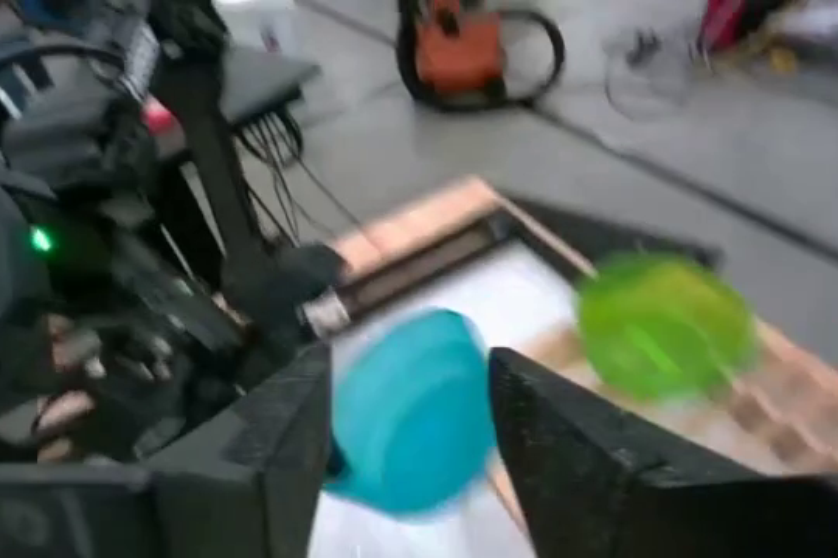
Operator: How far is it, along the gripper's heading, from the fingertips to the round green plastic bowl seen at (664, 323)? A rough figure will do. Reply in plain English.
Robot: In the pointing direction, the distance still to close between the jaws and the round green plastic bowl is 28 cm.
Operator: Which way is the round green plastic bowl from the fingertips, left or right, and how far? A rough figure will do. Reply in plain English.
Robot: I need to move sideways to line up with the round green plastic bowl, and the move is 23 cm right.
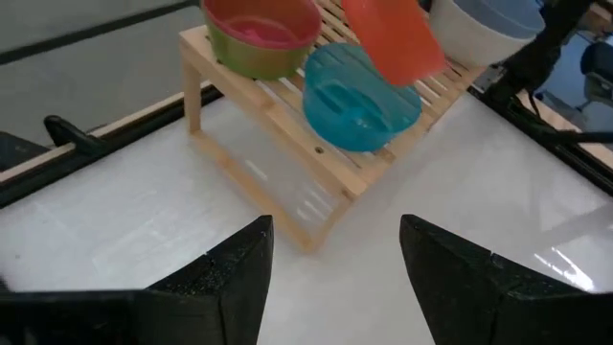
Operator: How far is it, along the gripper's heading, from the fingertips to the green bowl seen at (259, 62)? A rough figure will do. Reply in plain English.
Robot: In the pointing direction, the distance still to close between the jaws and the green bowl seen at (259, 62) is 22 cm.
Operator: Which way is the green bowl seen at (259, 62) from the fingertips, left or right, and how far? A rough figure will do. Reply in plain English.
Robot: I need to move sideways to line up with the green bowl seen at (259, 62), and the move is 6 cm left.
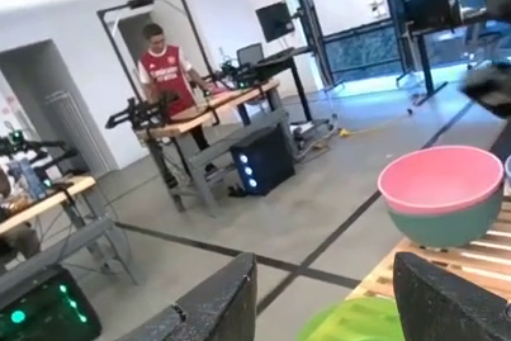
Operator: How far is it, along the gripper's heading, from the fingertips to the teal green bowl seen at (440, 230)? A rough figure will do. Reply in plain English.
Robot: In the pointing direction, the distance still to close between the jaws and the teal green bowl is 35 cm.
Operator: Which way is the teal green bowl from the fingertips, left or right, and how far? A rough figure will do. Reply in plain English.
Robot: I need to move sideways to line up with the teal green bowl, and the move is 17 cm right.
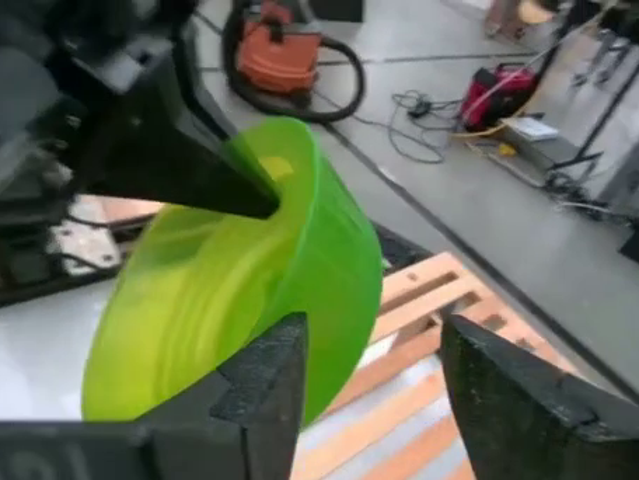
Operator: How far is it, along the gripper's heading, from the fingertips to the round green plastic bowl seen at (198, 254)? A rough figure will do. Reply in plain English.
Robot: In the pointing direction, the distance still to close between the jaws and the round green plastic bowl is 11 cm.
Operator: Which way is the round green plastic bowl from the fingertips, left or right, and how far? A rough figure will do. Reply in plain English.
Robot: I need to move sideways to line up with the round green plastic bowl, and the move is 8 cm left.
